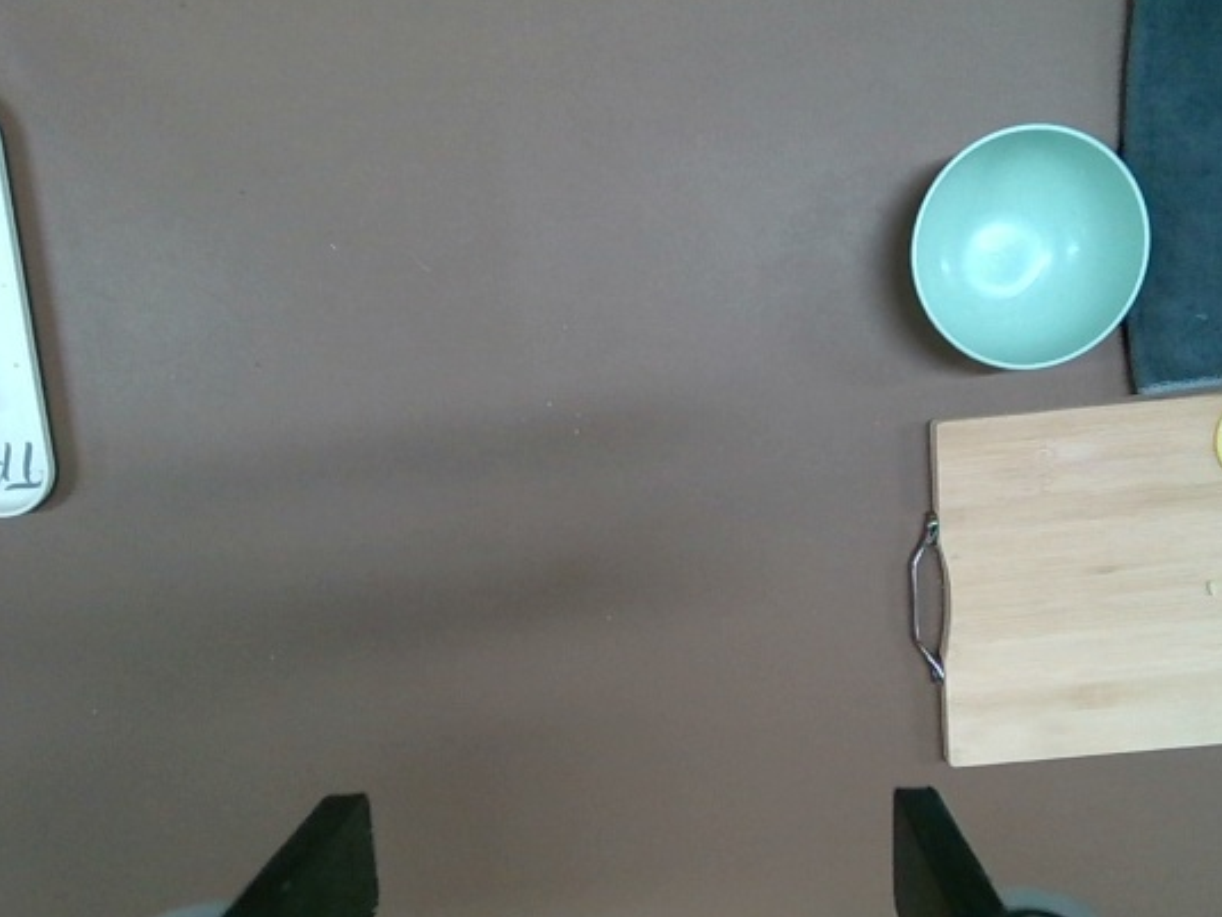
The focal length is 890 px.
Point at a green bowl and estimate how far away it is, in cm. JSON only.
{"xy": [1031, 238], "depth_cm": 52.8}
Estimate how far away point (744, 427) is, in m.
0.564
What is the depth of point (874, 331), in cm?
55.2
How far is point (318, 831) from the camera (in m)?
0.133
